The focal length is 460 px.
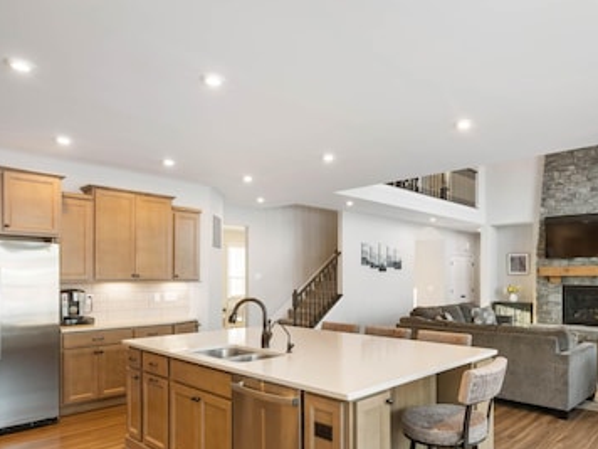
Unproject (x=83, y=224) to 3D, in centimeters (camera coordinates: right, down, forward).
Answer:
(-232, 4, 533)

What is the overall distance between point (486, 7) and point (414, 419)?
7.14 feet

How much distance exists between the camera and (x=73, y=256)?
5.23 m

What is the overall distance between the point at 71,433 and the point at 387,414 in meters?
3.37

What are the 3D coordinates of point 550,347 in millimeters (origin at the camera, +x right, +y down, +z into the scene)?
(2584, 1258, 4355)

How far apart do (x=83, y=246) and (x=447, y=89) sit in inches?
163

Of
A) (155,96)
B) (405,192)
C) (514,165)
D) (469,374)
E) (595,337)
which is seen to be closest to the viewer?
(469,374)

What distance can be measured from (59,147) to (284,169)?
230cm

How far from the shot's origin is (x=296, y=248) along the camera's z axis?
960 centimetres

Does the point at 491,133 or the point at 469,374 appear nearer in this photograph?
the point at 469,374

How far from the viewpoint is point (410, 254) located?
33.2ft

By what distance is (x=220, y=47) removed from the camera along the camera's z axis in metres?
2.81

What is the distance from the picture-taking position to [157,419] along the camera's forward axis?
11.1ft

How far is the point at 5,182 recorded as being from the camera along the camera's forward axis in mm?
4689

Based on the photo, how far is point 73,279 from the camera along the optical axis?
516 cm

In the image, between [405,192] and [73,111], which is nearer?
[73,111]

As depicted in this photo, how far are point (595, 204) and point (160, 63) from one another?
9105mm

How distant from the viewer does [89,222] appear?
537 cm

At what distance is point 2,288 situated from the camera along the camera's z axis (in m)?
4.42

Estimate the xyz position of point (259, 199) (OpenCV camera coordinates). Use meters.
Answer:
(-0.60, -0.37, 7.74)

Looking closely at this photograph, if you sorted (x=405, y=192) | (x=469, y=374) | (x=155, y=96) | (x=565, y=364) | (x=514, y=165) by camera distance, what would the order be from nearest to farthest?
(x=469, y=374), (x=155, y=96), (x=565, y=364), (x=405, y=192), (x=514, y=165)

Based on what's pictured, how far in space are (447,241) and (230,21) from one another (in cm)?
948

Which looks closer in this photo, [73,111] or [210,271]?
[73,111]
